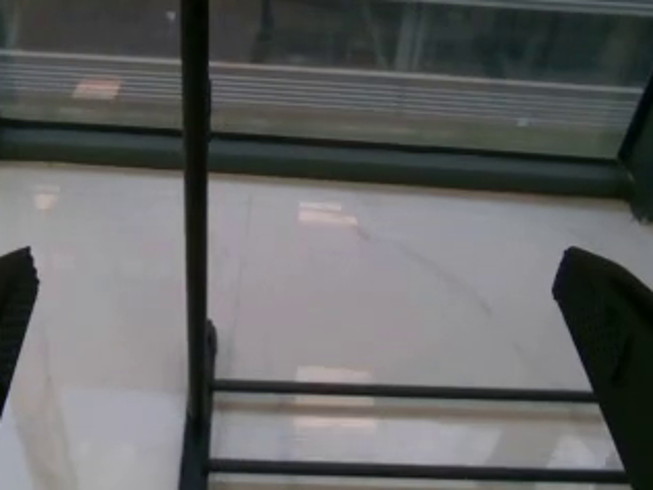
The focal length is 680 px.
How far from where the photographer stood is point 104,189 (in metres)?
1.364

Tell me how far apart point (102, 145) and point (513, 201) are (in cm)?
88.1

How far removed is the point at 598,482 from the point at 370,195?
0.723 meters

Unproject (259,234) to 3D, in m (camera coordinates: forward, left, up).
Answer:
(1.293, 0.132, 0.018)

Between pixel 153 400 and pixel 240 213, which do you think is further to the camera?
pixel 240 213

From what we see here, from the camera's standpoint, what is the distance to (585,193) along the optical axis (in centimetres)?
152.7

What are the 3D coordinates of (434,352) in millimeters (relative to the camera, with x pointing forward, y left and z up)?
(1095, -169, -173)

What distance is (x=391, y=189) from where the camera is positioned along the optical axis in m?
1.475

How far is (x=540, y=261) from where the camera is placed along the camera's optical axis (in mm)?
1327

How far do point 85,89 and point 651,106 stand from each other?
1.183m

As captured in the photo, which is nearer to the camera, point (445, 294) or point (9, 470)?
point (9, 470)

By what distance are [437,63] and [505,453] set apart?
81.8cm

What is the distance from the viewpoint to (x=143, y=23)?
135.1 centimetres

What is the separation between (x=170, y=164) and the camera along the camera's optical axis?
1434 millimetres

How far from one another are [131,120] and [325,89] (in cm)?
42.9

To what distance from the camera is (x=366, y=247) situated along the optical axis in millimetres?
1301

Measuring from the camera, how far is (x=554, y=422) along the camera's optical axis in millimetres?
1008

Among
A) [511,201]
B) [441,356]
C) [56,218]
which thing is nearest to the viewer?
[441,356]

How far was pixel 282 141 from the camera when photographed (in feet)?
4.897

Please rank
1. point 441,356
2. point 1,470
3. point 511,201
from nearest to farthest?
point 1,470, point 441,356, point 511,201

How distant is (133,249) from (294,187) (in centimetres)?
38.7

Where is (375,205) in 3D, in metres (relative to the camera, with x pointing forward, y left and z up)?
(1.417, -0.095, 0.078)
